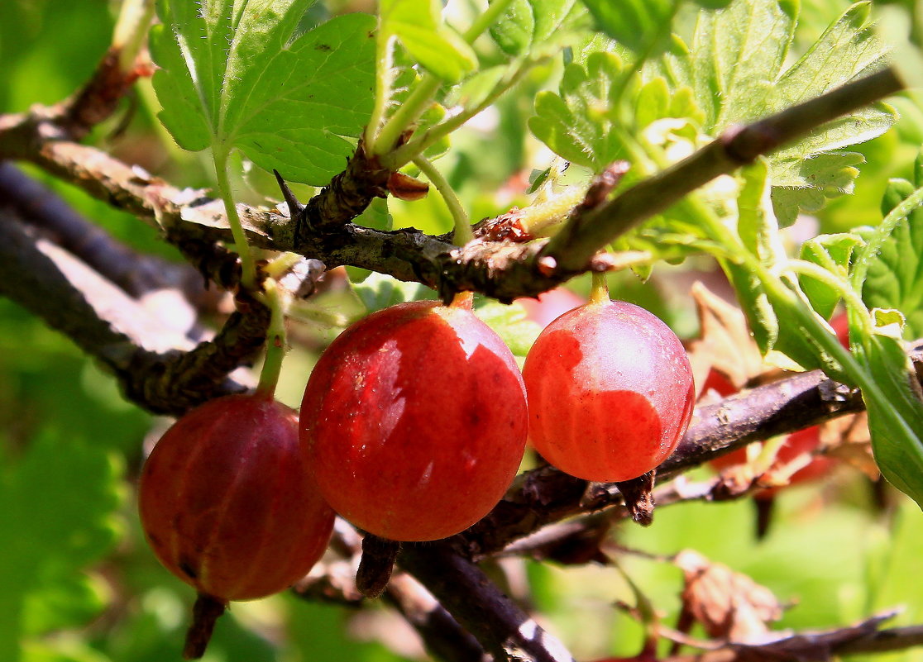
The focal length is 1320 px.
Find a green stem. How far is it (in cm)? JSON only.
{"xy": [804, 318], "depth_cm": 9.0}
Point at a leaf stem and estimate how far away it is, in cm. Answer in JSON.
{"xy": [452, 121], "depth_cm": 9.3}
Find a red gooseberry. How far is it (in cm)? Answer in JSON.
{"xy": [414, 421], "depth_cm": 9.3}
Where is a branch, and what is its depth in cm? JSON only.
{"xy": [691, 453], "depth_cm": 12.0}
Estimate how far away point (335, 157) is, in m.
0.113
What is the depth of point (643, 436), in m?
0.101
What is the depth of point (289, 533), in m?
0.110
